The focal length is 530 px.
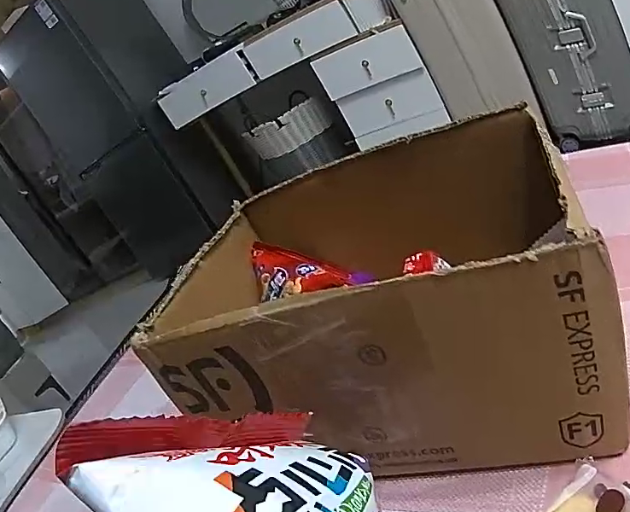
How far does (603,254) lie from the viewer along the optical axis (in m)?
0.13

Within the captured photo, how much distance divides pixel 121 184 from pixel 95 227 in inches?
18.34

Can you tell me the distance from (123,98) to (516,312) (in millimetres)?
2072

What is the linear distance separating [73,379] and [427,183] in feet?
6.86

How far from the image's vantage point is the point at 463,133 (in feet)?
0.90

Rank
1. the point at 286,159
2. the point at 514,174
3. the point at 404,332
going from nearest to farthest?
the point at 404,332
the point at 514,174
the point at 286,159

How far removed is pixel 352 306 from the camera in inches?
6.56

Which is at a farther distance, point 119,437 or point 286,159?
point 286,159

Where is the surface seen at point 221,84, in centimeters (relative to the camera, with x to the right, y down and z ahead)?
(-32.0, -63.9, 182.7)

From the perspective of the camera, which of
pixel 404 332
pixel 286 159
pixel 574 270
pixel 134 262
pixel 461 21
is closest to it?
pixel 574 270

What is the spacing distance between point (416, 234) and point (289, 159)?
5.508 feet

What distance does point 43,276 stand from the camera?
282.3 cm

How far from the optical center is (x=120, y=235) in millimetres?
2389

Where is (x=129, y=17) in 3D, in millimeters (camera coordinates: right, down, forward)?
(-759, -1101, 2040)

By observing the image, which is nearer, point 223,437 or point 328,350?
point 223,437

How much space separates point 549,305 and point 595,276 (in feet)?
0.06

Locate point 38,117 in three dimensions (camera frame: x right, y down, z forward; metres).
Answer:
(-1.198, -0.706, 2.094)

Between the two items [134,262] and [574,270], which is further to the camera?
[134,262]

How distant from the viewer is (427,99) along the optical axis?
1.68 meters

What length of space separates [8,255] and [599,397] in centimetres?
326.1

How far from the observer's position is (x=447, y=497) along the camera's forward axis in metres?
0.19

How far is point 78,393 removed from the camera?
1832mm

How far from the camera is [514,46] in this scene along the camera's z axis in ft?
4.81
